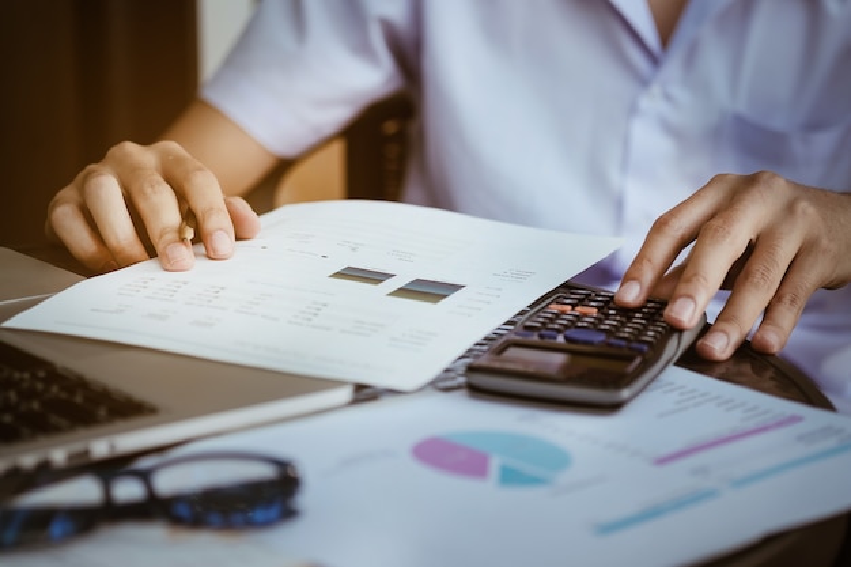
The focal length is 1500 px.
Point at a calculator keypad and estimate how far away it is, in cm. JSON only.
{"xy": [596, 321], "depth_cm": 71.3}
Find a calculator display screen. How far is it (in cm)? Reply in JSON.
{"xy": [564, 361], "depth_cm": 65.9}
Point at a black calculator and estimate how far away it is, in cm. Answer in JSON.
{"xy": [582, 348], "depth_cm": 67.0}
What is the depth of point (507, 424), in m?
0.617
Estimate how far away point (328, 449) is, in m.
0.590
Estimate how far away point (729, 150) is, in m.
1.066
